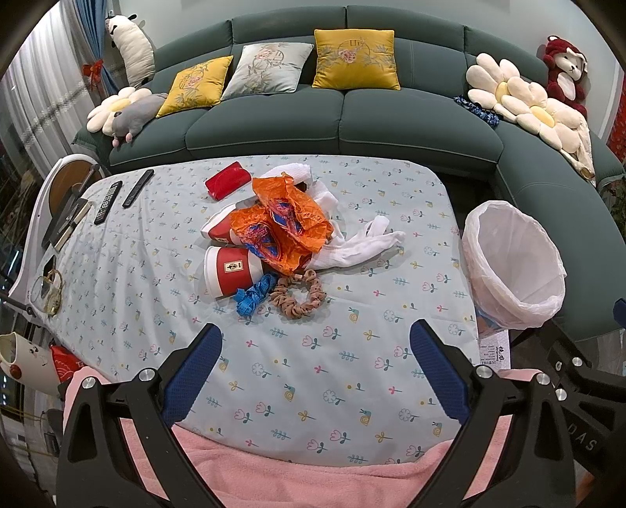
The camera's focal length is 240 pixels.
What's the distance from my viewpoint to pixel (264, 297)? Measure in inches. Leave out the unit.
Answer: 13.2
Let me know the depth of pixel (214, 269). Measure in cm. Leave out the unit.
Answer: 32.8
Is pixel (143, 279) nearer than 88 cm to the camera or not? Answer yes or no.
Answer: yes
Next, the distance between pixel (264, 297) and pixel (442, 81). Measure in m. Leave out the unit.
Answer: 1.392
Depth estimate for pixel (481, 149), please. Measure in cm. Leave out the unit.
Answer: 71.9
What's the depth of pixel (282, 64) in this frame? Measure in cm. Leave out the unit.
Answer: 90.6
